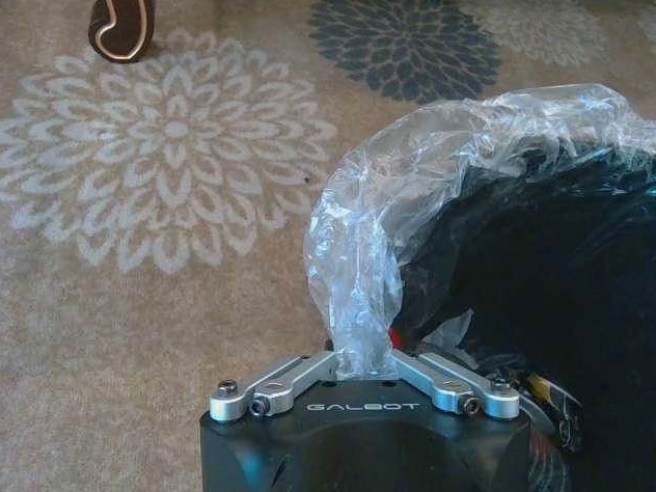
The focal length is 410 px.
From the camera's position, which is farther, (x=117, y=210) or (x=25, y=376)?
(x=117, y=210)

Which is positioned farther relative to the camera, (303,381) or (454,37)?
(454,37)

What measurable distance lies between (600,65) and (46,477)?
3.659 feet

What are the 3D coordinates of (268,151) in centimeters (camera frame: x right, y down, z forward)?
(-8.5, -13.6, 58.7)

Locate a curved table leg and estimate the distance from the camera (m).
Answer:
(120,26), 0.581 m

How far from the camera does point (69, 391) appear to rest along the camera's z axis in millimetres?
395

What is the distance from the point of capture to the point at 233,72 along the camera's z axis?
65.6 cm

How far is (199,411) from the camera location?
0.406 m

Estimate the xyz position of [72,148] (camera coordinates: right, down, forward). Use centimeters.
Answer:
(-33.6, -12.7, 53.4)

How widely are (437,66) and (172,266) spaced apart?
58.8cm

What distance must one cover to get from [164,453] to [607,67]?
3.409 feet

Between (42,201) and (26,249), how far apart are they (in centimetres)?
6.6

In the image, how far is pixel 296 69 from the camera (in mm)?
684

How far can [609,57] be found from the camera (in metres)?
0.869

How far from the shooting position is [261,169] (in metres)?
0.569

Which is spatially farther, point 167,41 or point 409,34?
point 409,34

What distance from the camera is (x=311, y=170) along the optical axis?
1.913 ft

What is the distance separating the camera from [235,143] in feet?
1.914

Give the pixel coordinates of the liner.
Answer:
(410,205)
